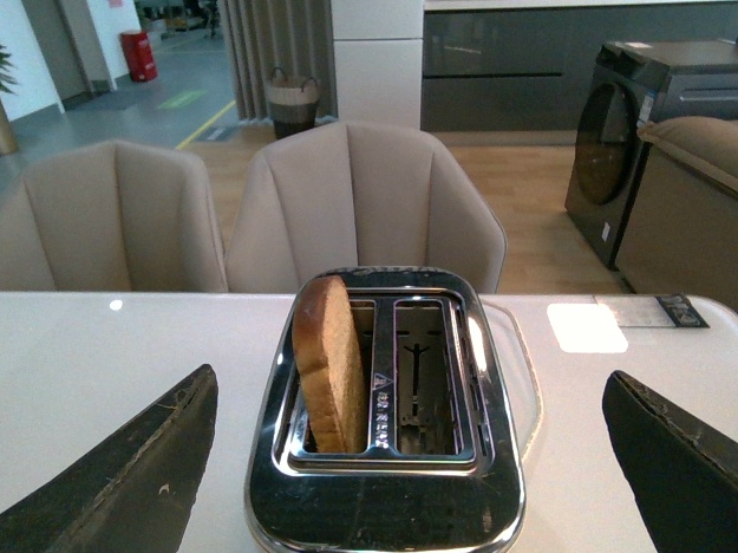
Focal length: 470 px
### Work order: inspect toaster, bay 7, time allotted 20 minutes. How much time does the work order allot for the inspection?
20 minutes

### Given the surface at (255, 516) and the surface at (716, 158), return the one closer to the camera.
It looks like the surface at (255, 516) is nearer.

### Tell which is farther away: the surface at (206, 254) or the surface at (684, 320).
It would be the surface at (206, 254).

### Is the distance from the camera to the surface at (7, 409) smaller than the distance from the camera to the surface at (438, 285)? True or false?
false

### does the dark front-loading washer at (637, 121) sit further than 800 mm away from the lens
True or false?
true

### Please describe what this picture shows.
The picture shows a shiny toaster holding a slice of bread on a white table, with beige chairs and a dark front-loading washer in the background and two dark gripper fingers at the edges.

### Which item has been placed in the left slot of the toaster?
A slice of bread

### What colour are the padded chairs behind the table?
The padded chairs are beige.

